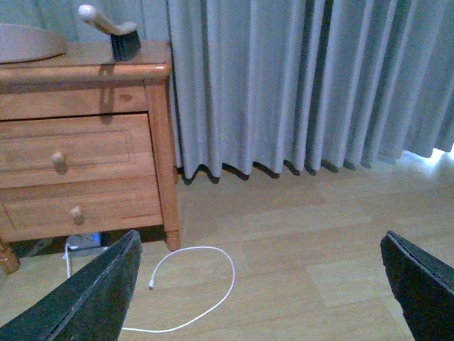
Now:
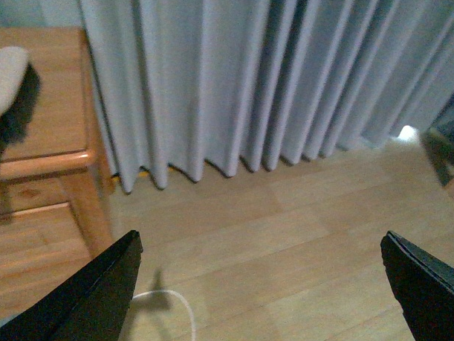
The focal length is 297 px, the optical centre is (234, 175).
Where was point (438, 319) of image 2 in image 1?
on the gripper
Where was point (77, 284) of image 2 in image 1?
on the gripper
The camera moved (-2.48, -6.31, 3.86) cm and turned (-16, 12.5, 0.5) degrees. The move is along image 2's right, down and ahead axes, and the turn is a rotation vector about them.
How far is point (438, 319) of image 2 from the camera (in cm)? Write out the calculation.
Same point in image 1: it moves with the camera, so can't triangulate
Depth by eye ≈ 7.6 cm
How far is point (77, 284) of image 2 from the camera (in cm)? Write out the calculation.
Same point in image 1: it moves with the camera, so can't triangulate
Depth by eye ≈ 7.3 cm
